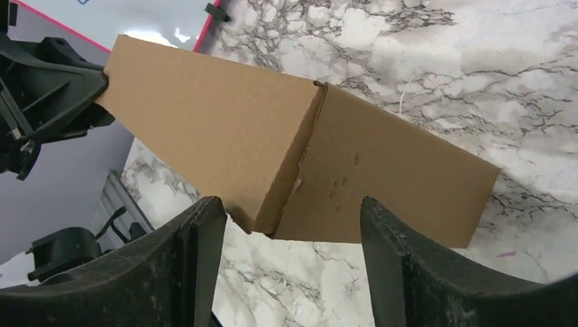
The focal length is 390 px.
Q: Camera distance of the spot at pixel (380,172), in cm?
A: approx. 16.6 centimetres
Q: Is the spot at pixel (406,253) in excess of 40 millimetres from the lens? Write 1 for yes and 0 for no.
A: 1
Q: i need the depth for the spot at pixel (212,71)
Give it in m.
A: approx. 0.189 metres
